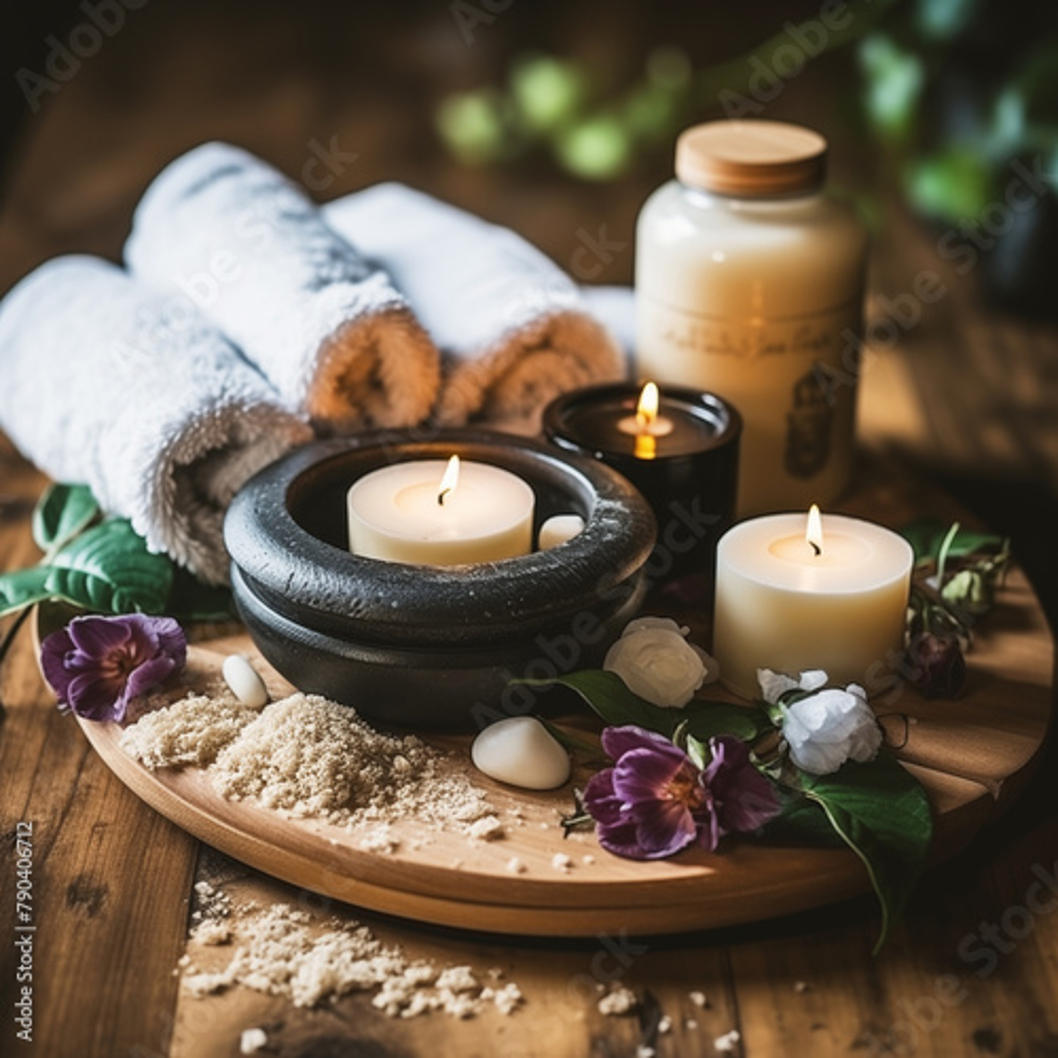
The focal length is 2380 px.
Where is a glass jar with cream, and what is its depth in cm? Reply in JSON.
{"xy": [758, 299], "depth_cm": 95.3}
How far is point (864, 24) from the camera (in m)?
1.222
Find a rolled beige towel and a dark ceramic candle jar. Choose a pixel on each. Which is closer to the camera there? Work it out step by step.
Rolled beige towel: pixel (481, 305), depth ~ 98.9 cm
Dark ceramic candle jar: pixel (432, 606), depth ~ 79.0 cm
Depths: 79.0 < 98.9
Closer: dark ceramic candle jar
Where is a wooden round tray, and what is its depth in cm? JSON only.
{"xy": [606, 885], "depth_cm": 75.0}
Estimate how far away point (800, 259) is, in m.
0.949
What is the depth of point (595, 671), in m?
0.808
